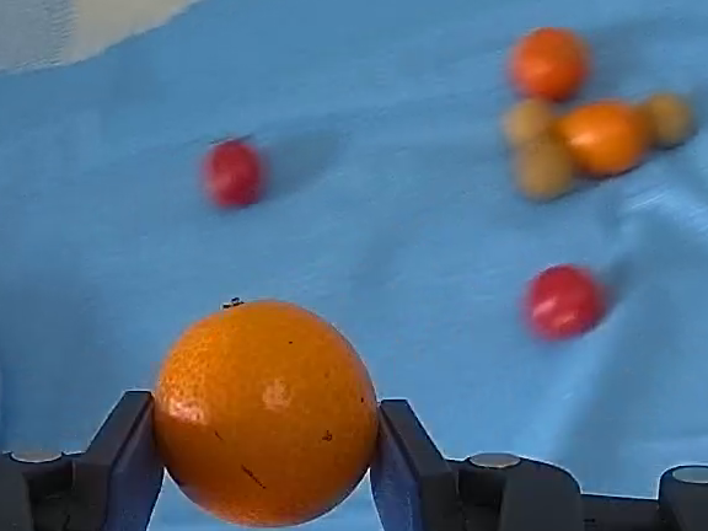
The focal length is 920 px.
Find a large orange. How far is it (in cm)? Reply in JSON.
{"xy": [267, 423], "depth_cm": 12.1}
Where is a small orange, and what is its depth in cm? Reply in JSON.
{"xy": [609, 135], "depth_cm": 37.9}
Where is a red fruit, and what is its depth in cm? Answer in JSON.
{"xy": [561, 301], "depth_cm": 32.9}
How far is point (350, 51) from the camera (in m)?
0.494
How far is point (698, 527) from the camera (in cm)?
7.9
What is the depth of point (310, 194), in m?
0.430
